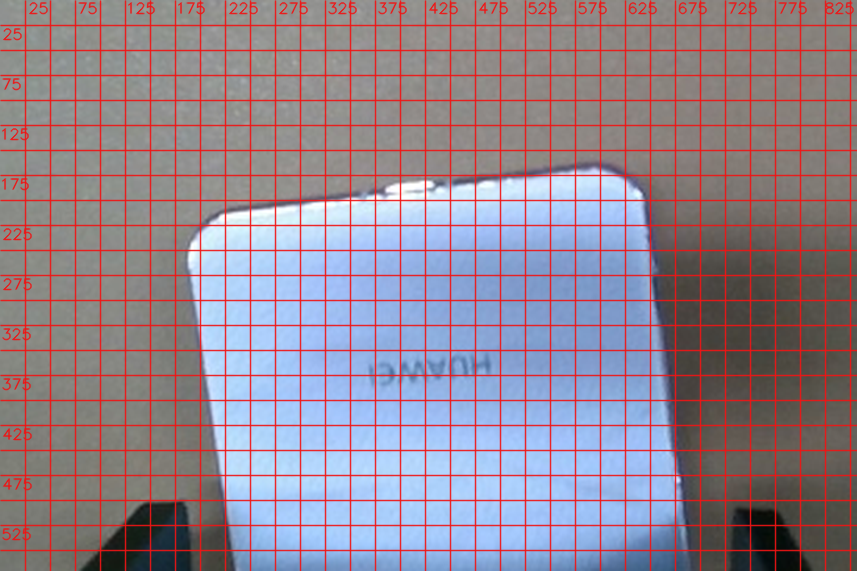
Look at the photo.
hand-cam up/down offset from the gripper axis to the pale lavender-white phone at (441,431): Up: 25 mm
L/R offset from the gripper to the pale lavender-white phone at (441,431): Left: 3 mm
